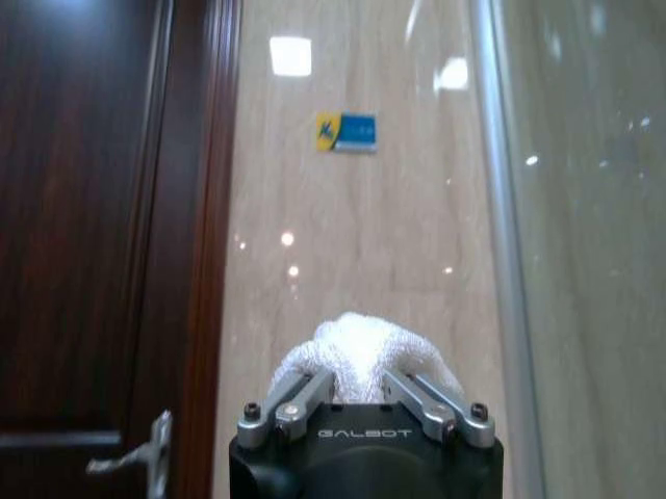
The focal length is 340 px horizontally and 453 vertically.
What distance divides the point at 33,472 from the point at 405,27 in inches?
37.21

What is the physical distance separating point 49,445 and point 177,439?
22.0 centimetres

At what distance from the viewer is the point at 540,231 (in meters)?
0.60

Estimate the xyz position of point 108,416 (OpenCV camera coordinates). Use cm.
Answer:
(-41.5, 21.8, 61.1)

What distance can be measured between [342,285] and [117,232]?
471 mm

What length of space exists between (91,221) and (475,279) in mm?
759

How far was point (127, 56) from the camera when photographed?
769 mm

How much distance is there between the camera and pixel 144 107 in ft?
2.45

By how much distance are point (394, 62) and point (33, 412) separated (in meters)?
0.84

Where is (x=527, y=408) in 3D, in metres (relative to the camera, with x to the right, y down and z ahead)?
(0.305, 0.183, 0.546)

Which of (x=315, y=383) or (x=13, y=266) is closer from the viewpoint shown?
(x=315, y=383)

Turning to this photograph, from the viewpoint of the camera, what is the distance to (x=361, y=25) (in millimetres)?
725

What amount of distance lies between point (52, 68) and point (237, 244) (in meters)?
0.57

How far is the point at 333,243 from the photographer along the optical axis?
612mm

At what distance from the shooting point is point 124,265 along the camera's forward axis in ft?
2.21

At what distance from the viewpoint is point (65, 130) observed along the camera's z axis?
2.371 ft

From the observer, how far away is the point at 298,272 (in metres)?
0.59

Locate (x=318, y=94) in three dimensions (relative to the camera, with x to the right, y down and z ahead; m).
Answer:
(-0.037, -0.243, 0.680)

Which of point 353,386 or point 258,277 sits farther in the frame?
point 258,277

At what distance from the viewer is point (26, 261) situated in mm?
660
